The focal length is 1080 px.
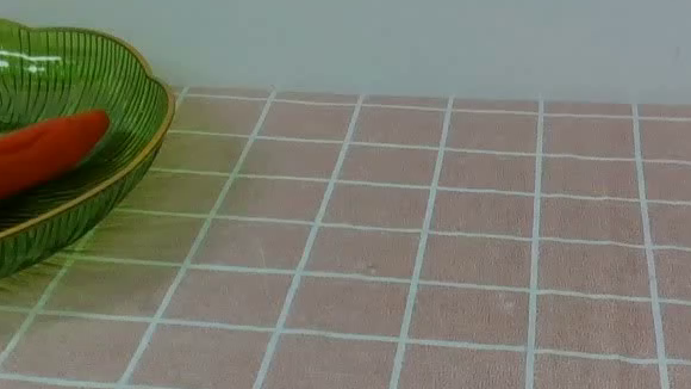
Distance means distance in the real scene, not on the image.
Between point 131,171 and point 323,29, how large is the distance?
0.558 ft

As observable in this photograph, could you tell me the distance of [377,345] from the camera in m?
0.387

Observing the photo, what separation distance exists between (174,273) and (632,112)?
0.842 ft

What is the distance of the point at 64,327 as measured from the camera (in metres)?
0.404

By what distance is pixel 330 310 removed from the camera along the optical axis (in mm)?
407

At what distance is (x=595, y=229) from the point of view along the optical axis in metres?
0.454

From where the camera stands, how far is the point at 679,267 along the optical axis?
42.9 centimetres

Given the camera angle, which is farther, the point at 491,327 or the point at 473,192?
the point at 473,192

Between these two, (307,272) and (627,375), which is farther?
(307,272)

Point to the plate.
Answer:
(101, 181)

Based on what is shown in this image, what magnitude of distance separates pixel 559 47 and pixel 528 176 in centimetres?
10.4

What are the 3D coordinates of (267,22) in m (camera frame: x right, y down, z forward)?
(-0.041, -0.091, 0.589)

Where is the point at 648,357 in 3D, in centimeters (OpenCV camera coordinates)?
(10.8, 5.8, 37.8)

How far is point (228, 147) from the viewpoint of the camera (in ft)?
1.728

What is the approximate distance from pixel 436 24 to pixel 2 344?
285mm

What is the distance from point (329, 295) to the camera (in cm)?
41.5

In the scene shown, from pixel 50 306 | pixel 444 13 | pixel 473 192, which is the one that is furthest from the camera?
pixel 444 13

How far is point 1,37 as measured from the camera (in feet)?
1.941
